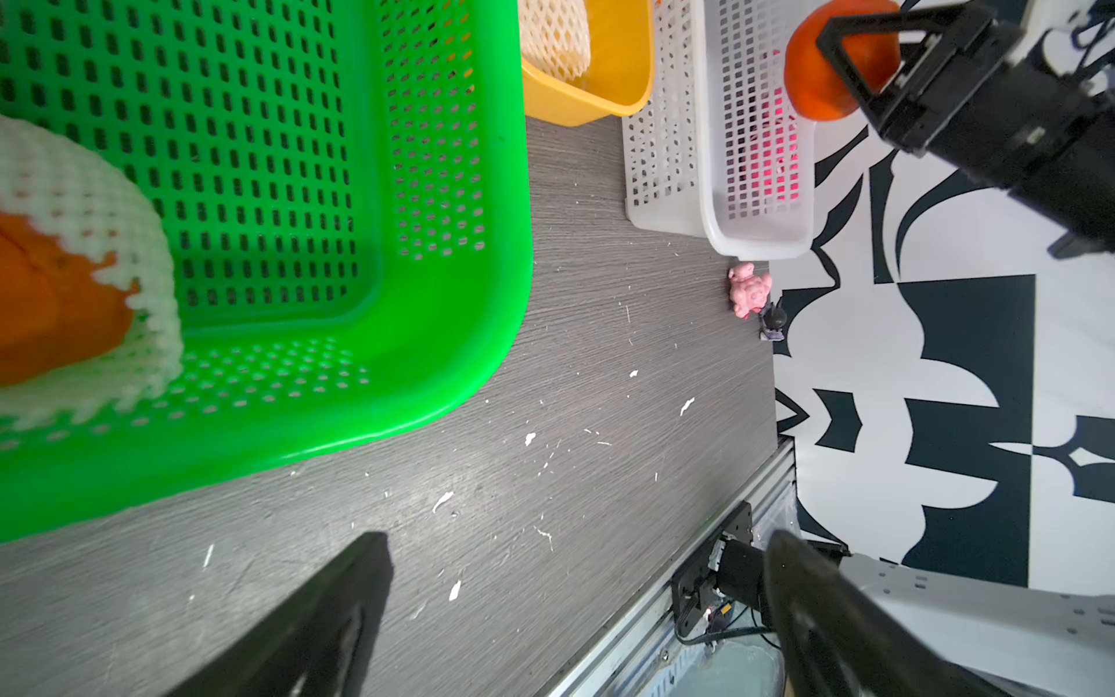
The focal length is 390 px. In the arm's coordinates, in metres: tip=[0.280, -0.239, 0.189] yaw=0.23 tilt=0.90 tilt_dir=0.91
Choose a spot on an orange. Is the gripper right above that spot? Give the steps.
Orange: at (822, 100)
Going straight down, the gripper lands at: (355, 443)
Error right in the picture ≈ 0.249 m
Error up in the picture ≈ 0.213 m
Picture right, in the arm's axes = (cos(yaw), sin(yaw)) = (cos(0.23), sin(0.23)) = (0.974, 0.228)
Picture up, in the arm's axes = (-sin(yaw), cos(yaw)) = (-0.228, 0.974)
Move = error right × picture right + error up × picture up = 0.249 × (0.974, 0.228) + 0.213 × (-0.228, 0.974) = (0.194, 0.264) m
Target = tip + move = (0.280, -0.239) + (0.194, 0.264) = (0.474, 0.025) m
Length of the move = √(0.194² + 0.264²) = 0.328 m
Lined up (within 0.02 m)? 0.328 ≥ 0.02, so no
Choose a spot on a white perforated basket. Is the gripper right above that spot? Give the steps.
White perforated basket: at (706, 105)
Going straight down, the gripper lands at: (355, 443)
Error right in the picture ≈ 0.191 m
Error up in the picture ≈ 0.210 m
Picture right, in the arm's axes = (cos(yaw), sin(yaw)) = (cos(0.23), sin(0.23)) = (0.974, 0.228)
Picture up, in the arm's axes = (-sin(yaw), cos(yaw)) = (-0.228, 0.974)
Move = error right × picture right + error up × picture up = 0.191 × (0.974, 0.228) + 0.210 × (-0.228, 0.974) = (0.138, 0.248) m
Target = tip + move = (0.280, -0.239) + (0.138, 0.248) = (0.418, 0.009) m
Length of the move = √(0.138² + 0.248²) = 0.284 m
Lined up (within 0.02 m)? 0.284 ≥ 0.02, so no
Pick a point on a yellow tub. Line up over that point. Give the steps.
Yellow tub: at (613, 85)
Going straight down, the gripper lands at: (355, 443)
Error right in the picture ≈ 0.165 m
Error up in the picture ≈ 0.242 m
Picture right, in the arm's axes = (cos(yaw), sin(yaw)) = (cos(0.23), sin(0.23)) = (0.974, 0.228)
Picture up, in the arm's axes = (-sin(yaw), cos(yaw)) = (-0.228, 0.974)
Move = error right × picture right + error up × picture up = 0.165 × (0.974, 0.228) + 0.242 × (-0.228, 0.974) = (0.106, 0.273) m
Target = tip + move = (0.280, -0.239) + (0.106, 0.273) = (0.386, 0.034) m
Length of the move = √(0.106² + 0.273²) = 0.293 m
Lined up to begin with (within 0.02 m)? 0.293 ≥ 0.02, so no
